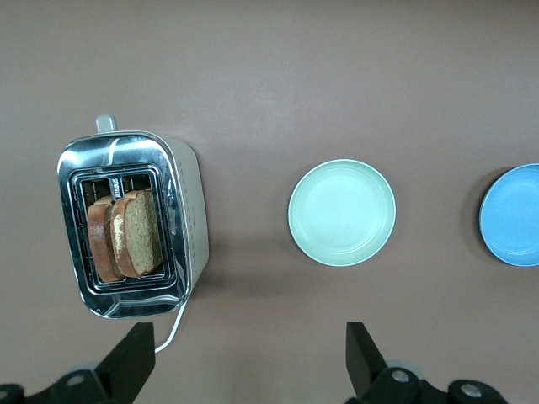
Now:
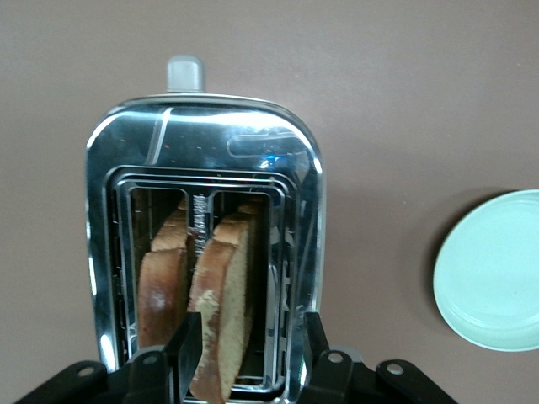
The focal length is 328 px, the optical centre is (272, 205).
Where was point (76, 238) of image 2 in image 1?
[57, 239]
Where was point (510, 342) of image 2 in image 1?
[351, 261]
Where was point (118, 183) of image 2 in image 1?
[74, 179]
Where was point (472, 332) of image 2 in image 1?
[326, 258]
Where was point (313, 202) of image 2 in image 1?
[168, 173]
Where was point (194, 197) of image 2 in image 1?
[113, 180]
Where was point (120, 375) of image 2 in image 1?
on the gripper
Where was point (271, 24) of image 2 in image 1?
[163, 88]
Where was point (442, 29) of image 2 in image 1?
[262, 77]
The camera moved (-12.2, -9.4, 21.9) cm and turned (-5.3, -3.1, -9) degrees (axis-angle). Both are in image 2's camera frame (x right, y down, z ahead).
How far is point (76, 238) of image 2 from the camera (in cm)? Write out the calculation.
Match in image 1: (57, 239)
Lens distortion: small
Corrected for the turn = (57, 239) rotated by (5.3, 3.1, 9) degrees = (81, 177)
Disparity in y = 177 - 238 = -61 px
Pixels from centre = 177 - 205 = -28 px
Depth = (focal length * move down - pixels from centre * move ahead) / disparity = (328 * (-9.4) - (-28) * 21.9) / (-61) = (-3083.2 - (-613.2)) / (-61) = -2470 / (-61) = 40.5 cm
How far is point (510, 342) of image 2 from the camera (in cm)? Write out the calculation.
Match in image 1: (351, 261)
Lens distortion: small
Corrected for the turn = (351, 261) rotated by (5.3, 3.1, 9) degrees = (361, 244)
Disparity in x = 361 - 510 = -149 px
Pixels from centre = 361 - 272 = 89 px
Depth = (focal length * move right - pixels from centre * move ahead) / disparity = (328 * (-12.2) - 89 * 21.9) / (-149) = (-4001.6 - 1949.1) / (-149) = -5950.7 / (-149) = 39.9 cm
